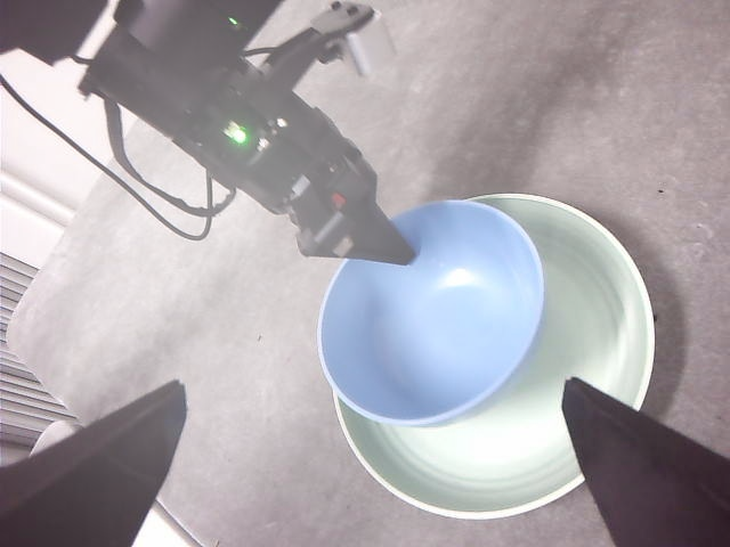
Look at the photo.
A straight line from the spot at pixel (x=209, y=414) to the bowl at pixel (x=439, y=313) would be 0.23 metres long.
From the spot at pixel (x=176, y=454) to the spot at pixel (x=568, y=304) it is 0.34 metres.
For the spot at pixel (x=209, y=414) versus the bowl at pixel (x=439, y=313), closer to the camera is the bowl at pixel (x=439, y=313).
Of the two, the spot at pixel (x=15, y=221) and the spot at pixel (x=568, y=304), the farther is the spot at pixel (x=15, y=221).
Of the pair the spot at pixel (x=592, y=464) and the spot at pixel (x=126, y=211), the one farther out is the spot at pixel (x=126, y=211).
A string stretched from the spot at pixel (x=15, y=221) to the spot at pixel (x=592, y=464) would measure 1.48 metres.
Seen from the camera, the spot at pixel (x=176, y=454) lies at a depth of 0.43 metres.
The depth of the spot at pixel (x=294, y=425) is 0.38 metres.
